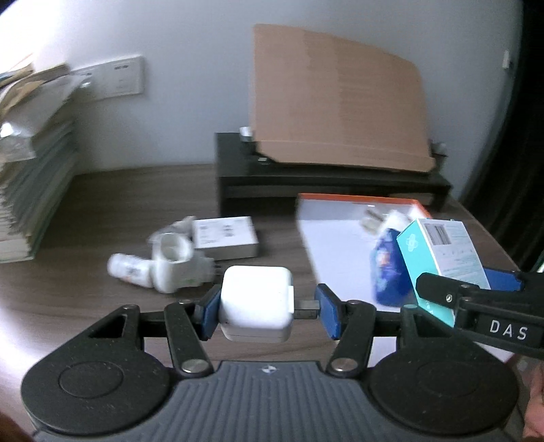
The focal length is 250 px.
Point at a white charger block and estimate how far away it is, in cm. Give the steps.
Location: (255, 303)
Opposite edges: (255, 343), (257, 265)
Size in pixels = √((257 − 255)² + (343 − 265)²) = 78 px
Physical size ≈ 4.5 cm
Depth = focal length × physical size ÷ size in pixels = 250 × 4.5 ÷ 78 = 14.4 cm
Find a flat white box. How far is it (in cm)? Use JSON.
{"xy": [224, 236], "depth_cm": 32.4}
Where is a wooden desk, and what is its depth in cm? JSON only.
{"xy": [112, 204], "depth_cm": 39.1}
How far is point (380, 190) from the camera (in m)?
0.457
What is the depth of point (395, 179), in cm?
41.3
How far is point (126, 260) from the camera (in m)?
0.264
